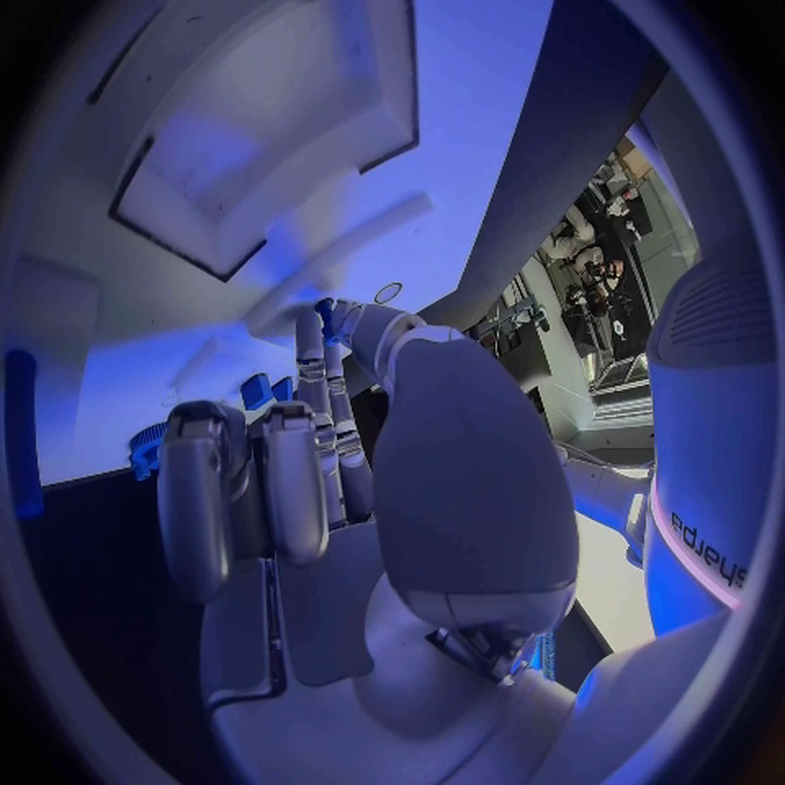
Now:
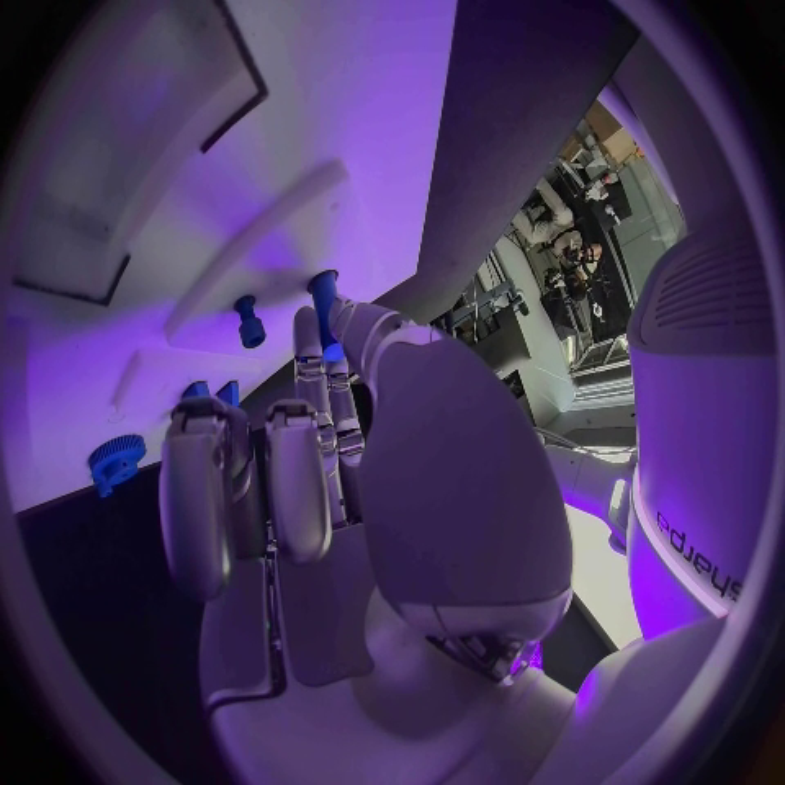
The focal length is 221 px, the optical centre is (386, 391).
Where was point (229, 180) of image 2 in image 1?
[342, 196]
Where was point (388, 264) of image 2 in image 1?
[437, 281]
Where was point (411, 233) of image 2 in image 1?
[461, 255]
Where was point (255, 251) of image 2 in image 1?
[346, 261]
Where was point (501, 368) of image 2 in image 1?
[522, 384]
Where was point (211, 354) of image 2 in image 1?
[278, 350]
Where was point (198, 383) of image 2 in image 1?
[261, 375]
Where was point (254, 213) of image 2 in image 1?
[353, 228]
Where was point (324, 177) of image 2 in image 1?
[411, 206]
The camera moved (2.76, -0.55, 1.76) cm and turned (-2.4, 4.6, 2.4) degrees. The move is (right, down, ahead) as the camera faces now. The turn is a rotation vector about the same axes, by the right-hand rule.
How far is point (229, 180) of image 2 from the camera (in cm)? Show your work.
Same point in image 1: (342, 196)
Lens distortion: too large to triangulate
Depth ≈ 4.9 cm
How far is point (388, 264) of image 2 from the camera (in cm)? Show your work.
Same point in image 1: (437, 281)
Lens distortion: too large to triangulate
Depth ≈ 17.7 cm
